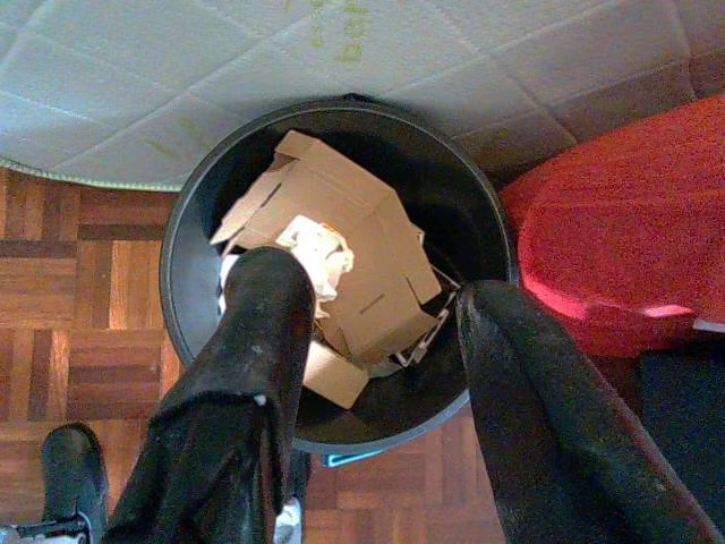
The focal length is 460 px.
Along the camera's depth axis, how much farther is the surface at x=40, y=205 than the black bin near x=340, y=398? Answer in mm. 206 millimeters.
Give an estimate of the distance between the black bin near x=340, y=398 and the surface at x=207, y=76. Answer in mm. 316 millimeters.
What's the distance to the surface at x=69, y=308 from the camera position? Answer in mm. 652 millimeters.
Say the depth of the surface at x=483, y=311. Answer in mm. 87 millimeters.
